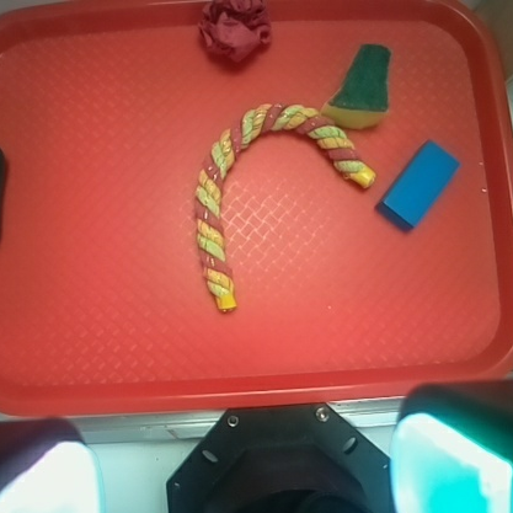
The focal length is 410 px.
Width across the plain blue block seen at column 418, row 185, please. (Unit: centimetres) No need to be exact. 3 centimetres or so.
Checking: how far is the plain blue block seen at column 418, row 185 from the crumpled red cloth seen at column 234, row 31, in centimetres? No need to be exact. I get 17 centimetres.
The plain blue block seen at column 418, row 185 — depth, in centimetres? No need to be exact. Close to 28 centimetres.
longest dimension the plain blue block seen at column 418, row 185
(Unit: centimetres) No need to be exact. Somewhere around 7 centimetres.
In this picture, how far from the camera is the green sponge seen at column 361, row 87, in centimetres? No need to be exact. Somewhere near 27 centimetres.
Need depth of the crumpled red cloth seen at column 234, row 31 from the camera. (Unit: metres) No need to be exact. Estimated at 0.27 metres.
